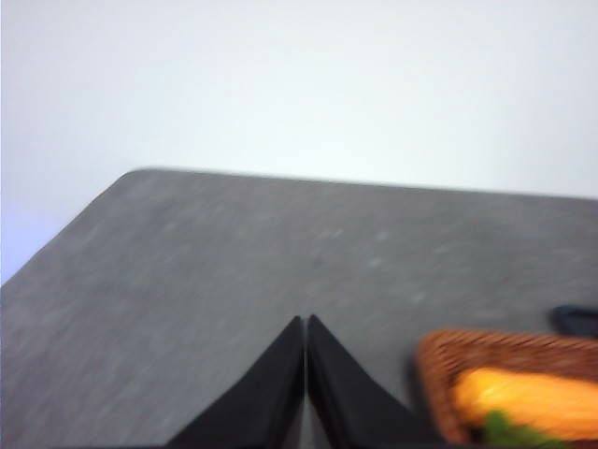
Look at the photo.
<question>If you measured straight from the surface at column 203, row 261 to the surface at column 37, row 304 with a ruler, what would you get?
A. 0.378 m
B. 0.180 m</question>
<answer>B.</answer>
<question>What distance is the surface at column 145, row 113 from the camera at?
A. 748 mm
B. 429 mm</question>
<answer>A.</answer>
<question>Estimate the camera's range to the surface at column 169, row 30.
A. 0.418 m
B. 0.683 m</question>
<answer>B.</answer>
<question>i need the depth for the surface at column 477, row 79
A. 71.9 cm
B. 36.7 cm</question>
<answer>A.</answer>
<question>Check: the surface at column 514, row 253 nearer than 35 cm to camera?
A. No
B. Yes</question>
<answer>A.</answer>
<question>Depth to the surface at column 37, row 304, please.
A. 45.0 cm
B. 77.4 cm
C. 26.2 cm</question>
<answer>A.</answer>
